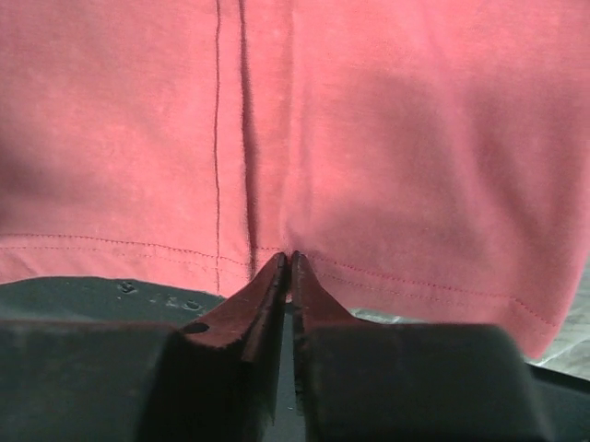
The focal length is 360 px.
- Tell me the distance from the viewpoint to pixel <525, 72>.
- 11.2 cm.
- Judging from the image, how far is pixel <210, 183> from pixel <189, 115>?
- 2.6 cm.
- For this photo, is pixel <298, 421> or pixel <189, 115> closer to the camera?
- Pixel <189, 115>.
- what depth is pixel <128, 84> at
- 12.5 cm.
